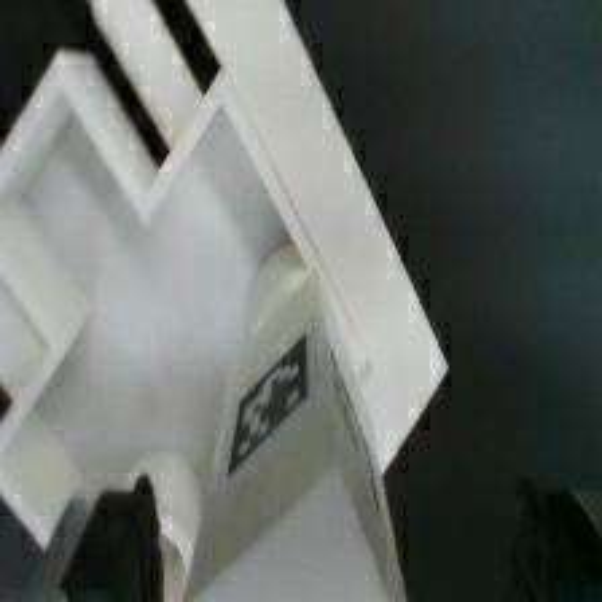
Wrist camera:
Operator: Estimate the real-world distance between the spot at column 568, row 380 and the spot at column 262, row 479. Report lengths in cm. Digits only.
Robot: 17.3
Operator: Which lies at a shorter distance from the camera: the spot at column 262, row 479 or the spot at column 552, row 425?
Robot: spot at column 262, row 479
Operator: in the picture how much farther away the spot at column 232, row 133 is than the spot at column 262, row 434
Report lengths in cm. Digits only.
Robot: 6.2
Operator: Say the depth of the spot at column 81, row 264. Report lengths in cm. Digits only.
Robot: 15.1
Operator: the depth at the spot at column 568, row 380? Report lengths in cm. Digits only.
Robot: 19.5
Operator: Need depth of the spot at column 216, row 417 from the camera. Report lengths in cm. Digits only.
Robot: 16.8
